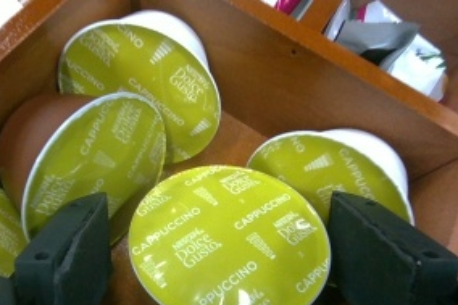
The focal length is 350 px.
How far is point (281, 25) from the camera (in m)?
0.104
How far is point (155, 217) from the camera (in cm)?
8.7
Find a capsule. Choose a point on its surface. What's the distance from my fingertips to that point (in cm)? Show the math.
Where the fingertips would meet: pixel (213, 217), depth ≈ 11.4 cm
Capsule: pixel (229, 246), depth ≈ 8.3 cm
Forward = object depth - fingertip depth = 8.3 - 11.4 = -3.1 cm
Right of the fingertips ≈ 0.1 cm
Down from the fingertips ≈ 0.5 cm
Straight-line distance = √(forward² + right² + down²) = √((-3.1)² + 0.1² + 0.5²) = 3.1 cm
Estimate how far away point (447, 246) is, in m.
0.085
